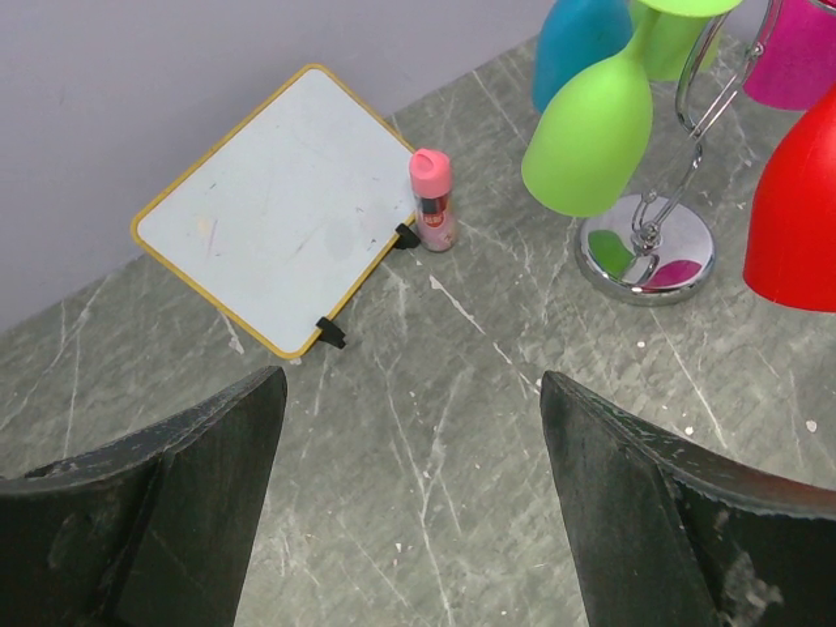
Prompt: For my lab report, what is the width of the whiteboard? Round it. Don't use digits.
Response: twenty-one centimetres

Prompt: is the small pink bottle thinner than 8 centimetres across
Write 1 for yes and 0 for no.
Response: 1

